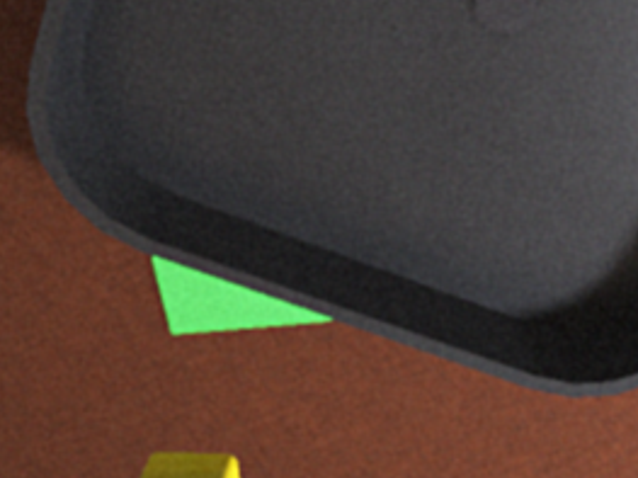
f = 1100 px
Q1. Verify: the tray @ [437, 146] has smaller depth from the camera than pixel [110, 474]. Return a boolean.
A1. true

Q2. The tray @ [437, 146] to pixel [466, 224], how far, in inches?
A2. around 1.5 in

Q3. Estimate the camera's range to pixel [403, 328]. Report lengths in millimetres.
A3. around 437 mm

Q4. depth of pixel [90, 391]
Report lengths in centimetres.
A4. around 52.6 cm

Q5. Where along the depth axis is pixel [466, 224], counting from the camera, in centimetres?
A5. around 45.4 cm

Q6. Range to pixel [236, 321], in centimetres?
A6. around 49.5 cm

